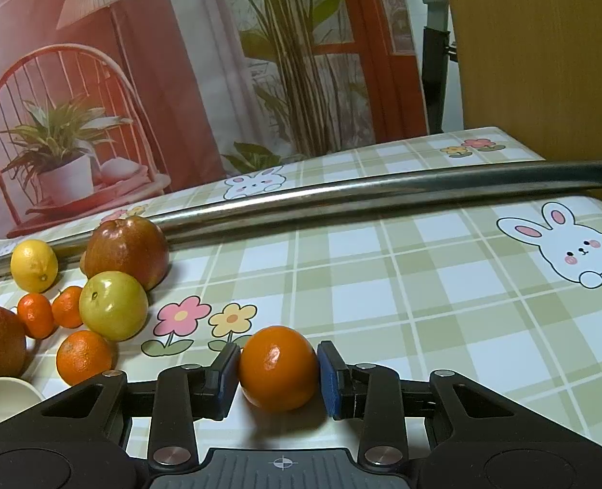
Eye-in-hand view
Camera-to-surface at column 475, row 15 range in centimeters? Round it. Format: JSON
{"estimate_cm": 35}
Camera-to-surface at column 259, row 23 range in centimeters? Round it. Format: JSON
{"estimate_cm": 51}
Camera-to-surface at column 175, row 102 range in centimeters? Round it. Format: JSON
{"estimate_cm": 58}
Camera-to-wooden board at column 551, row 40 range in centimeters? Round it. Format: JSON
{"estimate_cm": 28}
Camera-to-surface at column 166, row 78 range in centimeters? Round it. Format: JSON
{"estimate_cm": 55}
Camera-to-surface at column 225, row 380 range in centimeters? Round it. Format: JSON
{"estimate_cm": 10}
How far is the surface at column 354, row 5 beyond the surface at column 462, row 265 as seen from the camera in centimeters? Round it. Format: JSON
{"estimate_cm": 29}
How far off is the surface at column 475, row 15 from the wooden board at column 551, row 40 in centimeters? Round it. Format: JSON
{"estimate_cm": 11}
